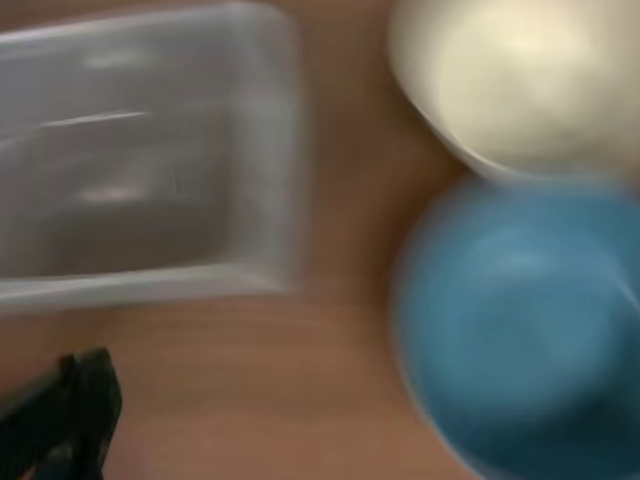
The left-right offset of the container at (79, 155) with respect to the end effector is 250 millimetres left.
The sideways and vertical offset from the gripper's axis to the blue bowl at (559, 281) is 117 millimetres right and 126 millimetres down.
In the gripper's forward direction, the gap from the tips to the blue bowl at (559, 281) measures 210 millimetres.
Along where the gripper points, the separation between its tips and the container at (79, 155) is 339 millimetres.
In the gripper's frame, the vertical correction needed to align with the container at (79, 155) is 91 millimetres down.
